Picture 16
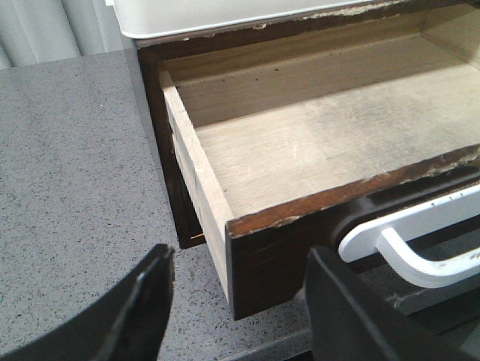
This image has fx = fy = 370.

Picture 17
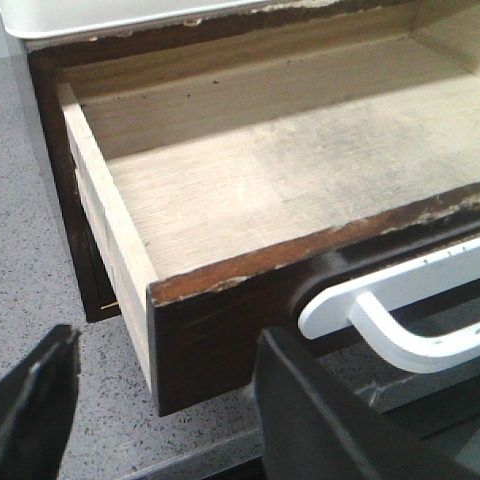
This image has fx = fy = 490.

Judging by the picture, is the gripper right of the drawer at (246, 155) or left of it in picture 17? Left.
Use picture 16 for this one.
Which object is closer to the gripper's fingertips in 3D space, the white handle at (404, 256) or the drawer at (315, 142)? The white handle.
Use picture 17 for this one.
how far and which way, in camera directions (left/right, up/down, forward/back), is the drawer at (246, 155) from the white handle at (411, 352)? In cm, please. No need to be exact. 3 centimeters left, 9 centimeters up and 15 centimeters forward.
